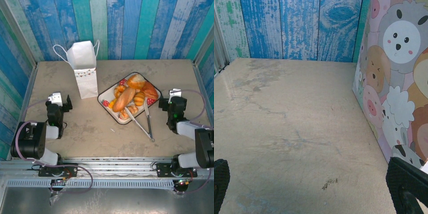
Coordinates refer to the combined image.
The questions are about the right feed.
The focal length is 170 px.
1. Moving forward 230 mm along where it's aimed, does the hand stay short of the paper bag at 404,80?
no
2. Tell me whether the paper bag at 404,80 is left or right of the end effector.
right
